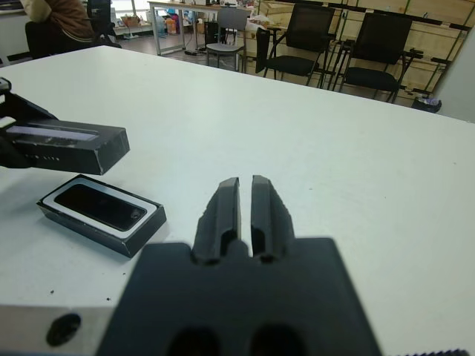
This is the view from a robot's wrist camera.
I need the width of the box at pixel column 84, row 204. Give it in cm.
About 5.3 cm.
What's the depth to the box at pixel column 84, row 204 in cm?
About 20.2 cm.
